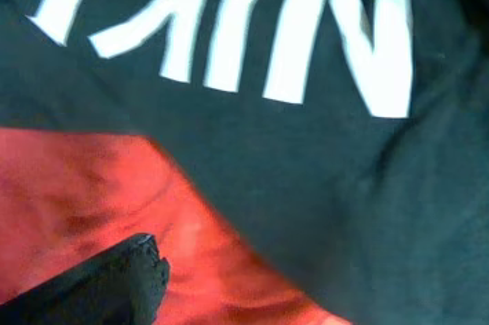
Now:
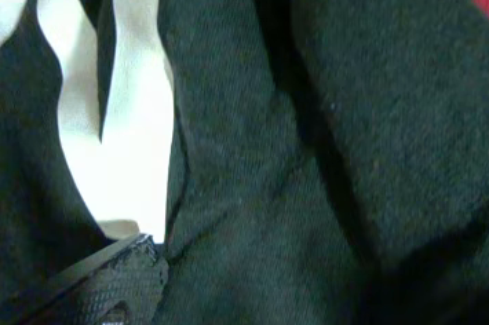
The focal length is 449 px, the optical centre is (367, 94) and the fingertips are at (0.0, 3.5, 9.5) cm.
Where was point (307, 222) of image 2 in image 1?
out of view
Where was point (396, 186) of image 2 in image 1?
out of view
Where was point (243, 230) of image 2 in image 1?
[453, 100]
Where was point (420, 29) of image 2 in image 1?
out of view
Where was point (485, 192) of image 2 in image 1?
out of view
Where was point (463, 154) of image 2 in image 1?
out of view
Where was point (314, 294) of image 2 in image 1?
out of view
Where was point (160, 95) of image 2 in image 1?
[404, 31]
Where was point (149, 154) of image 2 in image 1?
[399, 64]
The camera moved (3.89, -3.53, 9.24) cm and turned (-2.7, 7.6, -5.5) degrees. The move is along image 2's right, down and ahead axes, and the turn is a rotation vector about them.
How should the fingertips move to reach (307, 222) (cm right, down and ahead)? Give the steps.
Match in image 1: out of view, so can't triangulate
Estimated depth ~ 9.8 cm
Right of the camera = (x - centre x) * depth / focal length = (307 - 367) * 9.8 / 449 = -1.3 cm
Down from the camera = (y - centre y) * depth / focal length = (222 - 94) * 9.8 / 449 = 2.8 cm
From the fingertips = (right, down, depth) - fingertips = (-1.3, 2.8, 9.8) - (0.0, 3.5, 9.5) = (-1.3, -0.7, 0.3) cm
Between the fingers? maybe
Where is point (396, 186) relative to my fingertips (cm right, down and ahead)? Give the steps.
Match in image 1: out of view, so can't triangulate
Estimated depth ~ 8.3 cm
Right of the camera = (x - centre x) * depth / focal length = (396 - 367) * 8.3 / 449 = 0.5 cm
Down from the camera = (y - centre y) * depth / focal length = (186 - 94) * 8.3 / 449 = 1.7 cm
From the fingertips = (right, down, depth) - fingertips = (0.5, 1.7, 8.3) - (0.0, 3.5, 9.5) = (0.5, -1.8, -1.2) cm
Between the fingers? no
